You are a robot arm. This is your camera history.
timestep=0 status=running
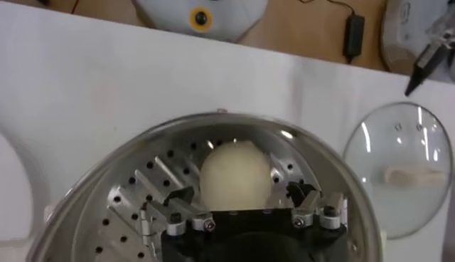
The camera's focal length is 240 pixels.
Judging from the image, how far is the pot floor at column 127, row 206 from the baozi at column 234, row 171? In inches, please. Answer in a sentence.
Between the pot floor at column 127, row 206 and the baozi at column 234, row 171, the distance is 4.5 inches.

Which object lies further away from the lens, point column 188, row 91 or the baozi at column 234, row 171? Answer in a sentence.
When point column 188, row 91 and the baozi at column 234, row 171 are compared by camera distance, the farther is point column 188, row 91.

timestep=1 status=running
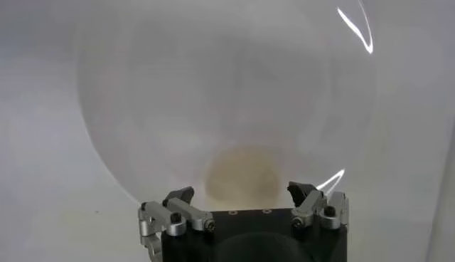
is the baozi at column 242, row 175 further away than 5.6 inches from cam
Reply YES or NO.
YES

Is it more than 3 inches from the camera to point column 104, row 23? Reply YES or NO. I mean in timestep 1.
YES

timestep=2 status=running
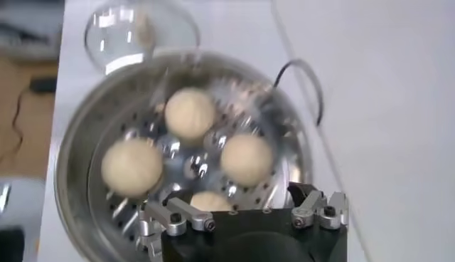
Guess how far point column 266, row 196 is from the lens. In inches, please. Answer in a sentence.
Seen from the camera, point column 266, row 196 lies at a depth of 13.4 inches.

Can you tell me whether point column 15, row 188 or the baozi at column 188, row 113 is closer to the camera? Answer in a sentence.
For point column 15, row 188 versus the baozi at column 188, row 113, closer to the camera is the baozi at column 188, row 113.

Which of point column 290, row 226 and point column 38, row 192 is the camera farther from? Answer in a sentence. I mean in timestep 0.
Looking at point column 290, row 226 and point column 38, row 192, the one further back is point column 38, row 192.

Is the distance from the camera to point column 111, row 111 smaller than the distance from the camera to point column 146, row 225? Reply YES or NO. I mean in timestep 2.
NO

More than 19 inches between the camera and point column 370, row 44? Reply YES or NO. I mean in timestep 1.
NO

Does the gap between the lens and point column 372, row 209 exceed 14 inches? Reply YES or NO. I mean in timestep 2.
YES

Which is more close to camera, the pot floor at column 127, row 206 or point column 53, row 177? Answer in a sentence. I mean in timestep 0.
Of point column 53, row 177 and the pot floor at column 127, row 206, the one nearer the lens is the pot floor at column 127, row 206.

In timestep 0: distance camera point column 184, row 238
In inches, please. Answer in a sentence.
The depth of point column 184, row 238 is 5.5 inches.

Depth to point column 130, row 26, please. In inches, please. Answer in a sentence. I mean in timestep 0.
From where the picture was taken, point column 130, row 26 is about 13.7 inches away.

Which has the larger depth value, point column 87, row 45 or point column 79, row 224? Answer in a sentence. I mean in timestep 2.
Out of point column 87, row 45 and point column 79, row 224, the one further from the camera is point column 87, row 45.

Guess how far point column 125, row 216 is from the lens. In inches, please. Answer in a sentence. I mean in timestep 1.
Relative to the camera, point column 125, row 216 sits at a depth of 9.7 inches.

